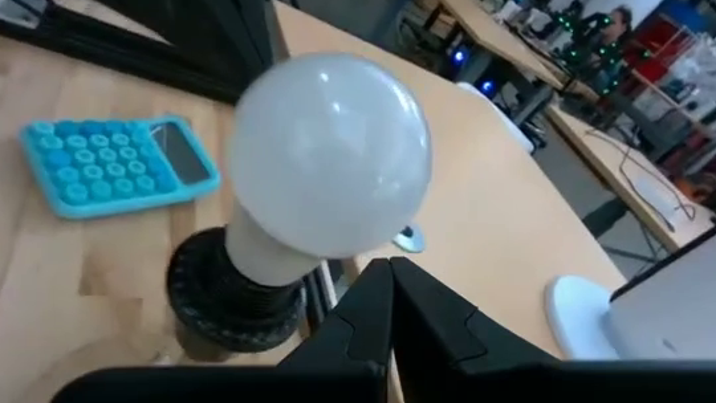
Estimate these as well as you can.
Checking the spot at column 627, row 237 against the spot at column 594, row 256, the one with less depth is the spot at column 594, row 256.
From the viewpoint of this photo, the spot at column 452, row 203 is seventy-nine centimetres away.
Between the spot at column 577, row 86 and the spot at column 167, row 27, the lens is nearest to the spot at column 167, row 27.
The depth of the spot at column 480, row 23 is two hundred seventy-three centimetres.
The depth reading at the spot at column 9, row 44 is forty-six centimetres.
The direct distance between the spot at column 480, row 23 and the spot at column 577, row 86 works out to one hundred twenty centimetres.
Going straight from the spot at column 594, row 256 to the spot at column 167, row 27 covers one hundred nine centimetres.
